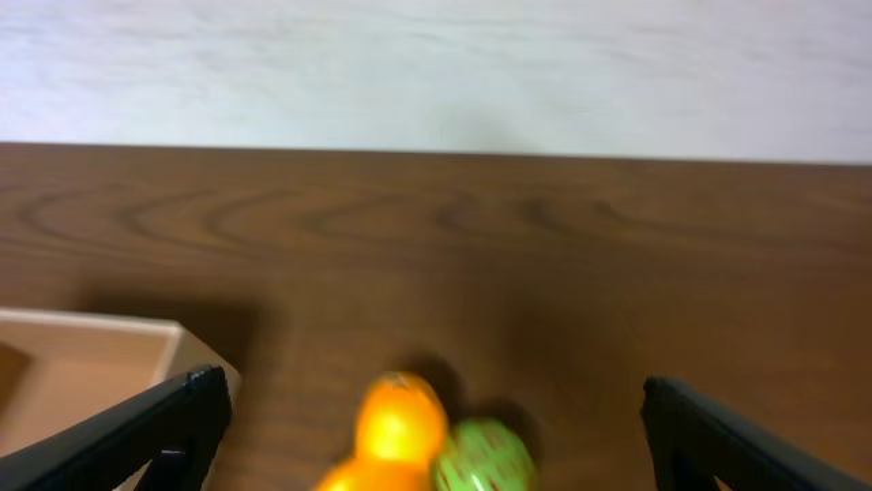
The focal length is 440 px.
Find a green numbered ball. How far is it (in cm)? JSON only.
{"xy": [483, 461], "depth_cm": 27.0}
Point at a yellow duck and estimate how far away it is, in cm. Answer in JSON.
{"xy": [401, 431], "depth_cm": 28.3}
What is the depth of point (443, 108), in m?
0.464
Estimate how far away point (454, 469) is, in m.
0.274
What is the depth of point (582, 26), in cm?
38.8
